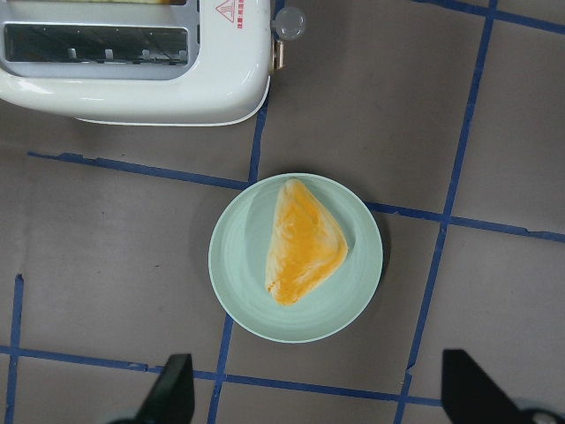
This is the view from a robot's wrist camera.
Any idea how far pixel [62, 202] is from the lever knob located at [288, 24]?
Looks like 32cm.
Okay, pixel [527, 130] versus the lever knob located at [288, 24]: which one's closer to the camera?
The lever knob located at [288, 24] is nearer.
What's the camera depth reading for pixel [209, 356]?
Roughly 50cm.
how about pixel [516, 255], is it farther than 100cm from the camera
No.
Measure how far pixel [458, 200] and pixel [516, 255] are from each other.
~11cm
